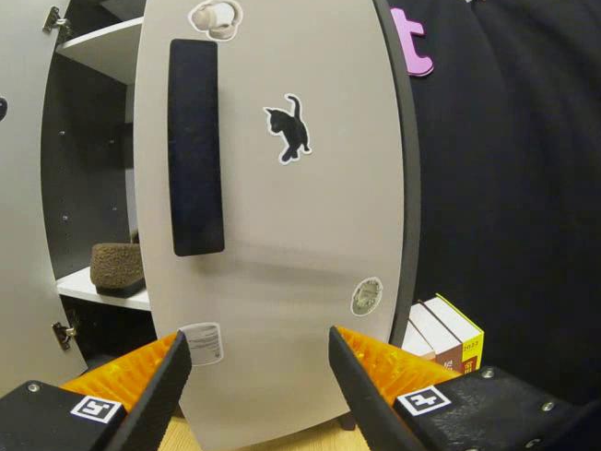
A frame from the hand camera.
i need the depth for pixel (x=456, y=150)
approximately 74.7 centimetres
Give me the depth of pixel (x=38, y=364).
approximately 25.4 centimetres
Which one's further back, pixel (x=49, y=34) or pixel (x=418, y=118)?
pixel (x=418, y=118)
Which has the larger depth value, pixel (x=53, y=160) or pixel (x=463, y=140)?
pixel (x=463, y=140)
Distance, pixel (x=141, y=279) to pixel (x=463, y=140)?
approximately 88.0 centimetres
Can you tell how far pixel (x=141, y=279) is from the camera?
approximately 37.2 centimetres
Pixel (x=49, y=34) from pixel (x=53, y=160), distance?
approximately 25.2 centimetres
